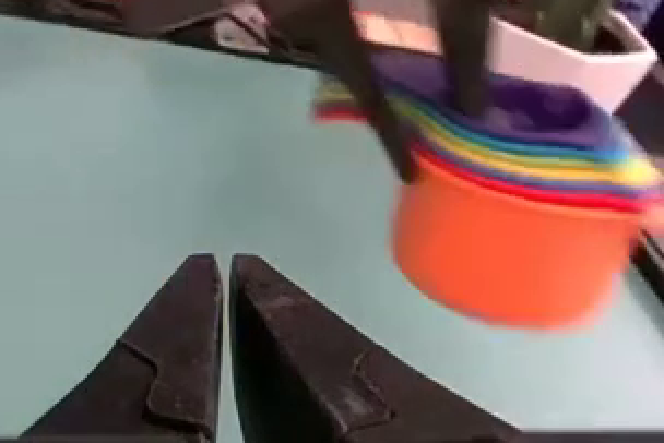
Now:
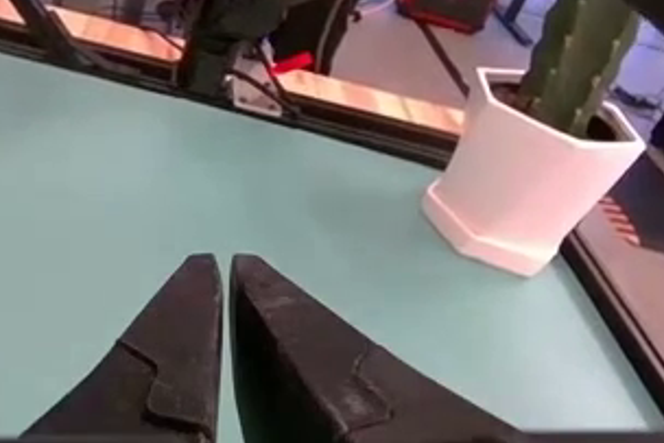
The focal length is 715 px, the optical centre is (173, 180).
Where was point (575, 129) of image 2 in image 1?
[583, 44]
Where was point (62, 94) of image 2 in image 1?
[34, 49]
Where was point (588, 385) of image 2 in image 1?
[607, 310]
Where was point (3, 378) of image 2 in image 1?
out of view
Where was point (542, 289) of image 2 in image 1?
hidden
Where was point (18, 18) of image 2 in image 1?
out of view
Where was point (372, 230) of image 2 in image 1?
[372, 166]
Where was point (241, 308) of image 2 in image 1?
on the gripper
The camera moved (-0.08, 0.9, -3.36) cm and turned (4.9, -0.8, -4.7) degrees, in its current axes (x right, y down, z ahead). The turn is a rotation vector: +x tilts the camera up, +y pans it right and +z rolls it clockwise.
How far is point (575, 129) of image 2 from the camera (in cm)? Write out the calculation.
Same point in image 1: (583, 44)
Lens distortion: small
Corrected for the turn = (583, 44) rotated by (-4.9, 0.8, 4.7) degrees = (599, 140)
Parallax in x = 599 - 575 = 24 px
Pixels from centre = 599 - 173 = 426 px
Depth = (focal length * move right - pixels from centre * move ahead) / parallax = (715 * (-0.08) - 426 * (-3.36)) / 24 = (-57.2 - (-1431.36)) / 24 = 1374.16 / 24 = 57.3 cm
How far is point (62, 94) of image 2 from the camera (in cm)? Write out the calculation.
Same point in image 1: (34, 49)
Lens distortion: small
Corrected for the turn = (34, 49) rotated by (-4.9, 0.8, 4.7) degrees = (55, 101)
Parallax in x = 55 - 62 = -7 px, too small to triangulate
Estimated depth ≈ 69.1 cm
